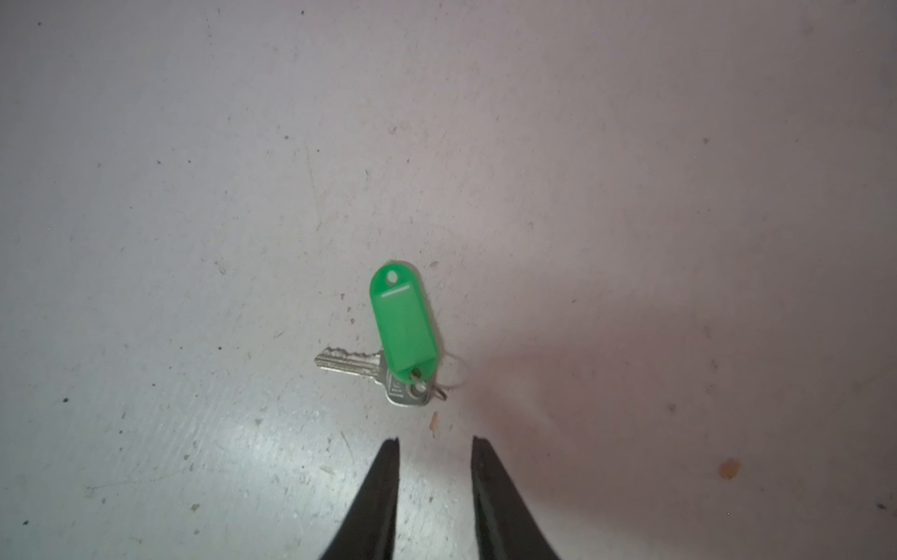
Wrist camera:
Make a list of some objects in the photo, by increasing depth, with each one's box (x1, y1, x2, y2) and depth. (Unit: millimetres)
1. green key tag: [370, 263, 439, 385]; 134 mm
2. silver key: [315, 347, 431, 406]; 139 mm

